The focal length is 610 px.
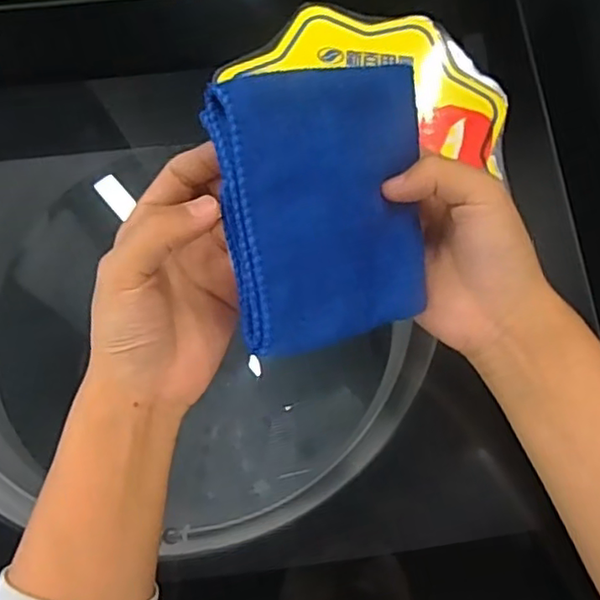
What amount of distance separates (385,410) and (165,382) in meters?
0.258

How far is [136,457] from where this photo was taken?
293 millimetres

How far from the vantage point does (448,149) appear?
0.423 m

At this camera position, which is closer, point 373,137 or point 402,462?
point 373,137

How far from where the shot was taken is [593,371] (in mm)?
300

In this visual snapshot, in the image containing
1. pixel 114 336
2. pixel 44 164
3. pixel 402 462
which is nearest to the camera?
pixel 114 336

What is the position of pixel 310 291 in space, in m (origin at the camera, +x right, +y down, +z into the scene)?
(0.005, -0.003, 0.287)

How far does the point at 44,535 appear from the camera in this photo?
28.1 cm

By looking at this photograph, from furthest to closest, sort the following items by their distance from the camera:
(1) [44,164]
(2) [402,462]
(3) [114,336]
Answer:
(1) [44,164] > (2) [402,462] > (3) [114,336]

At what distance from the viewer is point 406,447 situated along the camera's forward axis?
45.2 cm

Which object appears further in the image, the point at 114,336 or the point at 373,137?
the point at 373,137

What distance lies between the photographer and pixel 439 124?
0.429 metres

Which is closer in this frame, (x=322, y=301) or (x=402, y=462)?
(x=322, y=301)

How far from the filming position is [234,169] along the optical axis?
0.269 metres

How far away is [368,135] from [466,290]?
91 millimetres

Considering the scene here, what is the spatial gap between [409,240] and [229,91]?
118 mm

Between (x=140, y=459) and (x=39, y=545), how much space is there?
0.061 metres

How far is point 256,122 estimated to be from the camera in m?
0.268

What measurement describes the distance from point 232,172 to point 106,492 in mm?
161

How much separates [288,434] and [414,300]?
24.71 inches

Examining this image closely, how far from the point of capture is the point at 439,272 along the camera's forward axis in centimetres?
33.1

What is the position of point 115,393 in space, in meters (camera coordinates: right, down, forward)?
(-0.088, 0.045, 0.283)

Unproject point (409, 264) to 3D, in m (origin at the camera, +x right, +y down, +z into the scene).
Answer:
(0.057, -0.017, 0.323)
